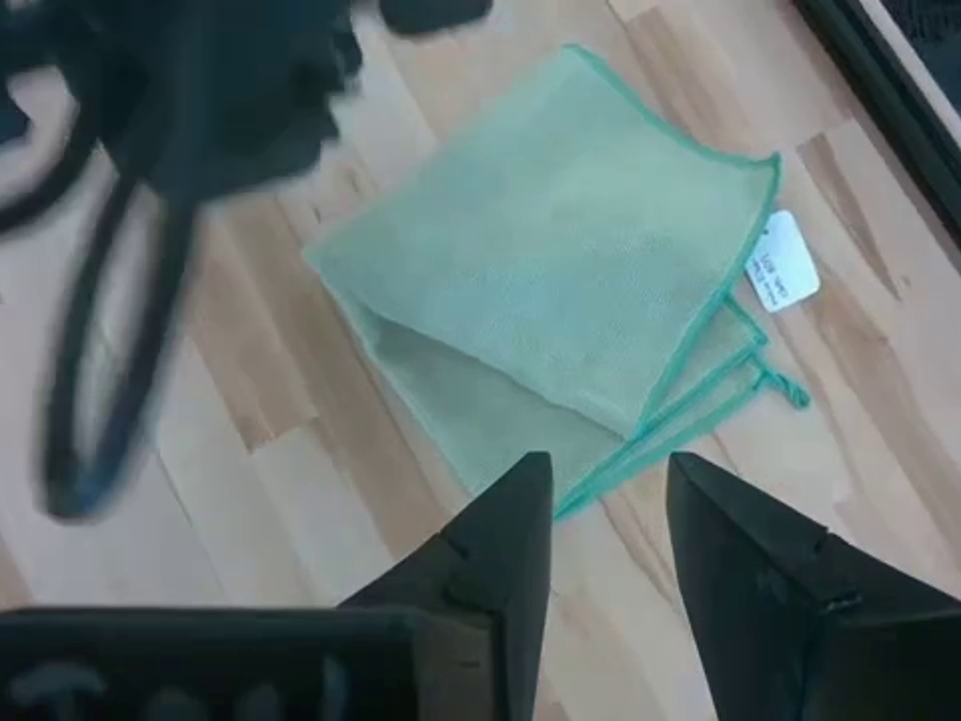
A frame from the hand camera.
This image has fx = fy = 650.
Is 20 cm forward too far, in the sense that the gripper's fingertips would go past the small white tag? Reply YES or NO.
NO.

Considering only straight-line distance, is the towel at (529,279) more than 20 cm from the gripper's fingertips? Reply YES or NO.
YES.

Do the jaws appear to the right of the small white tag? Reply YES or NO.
NO.

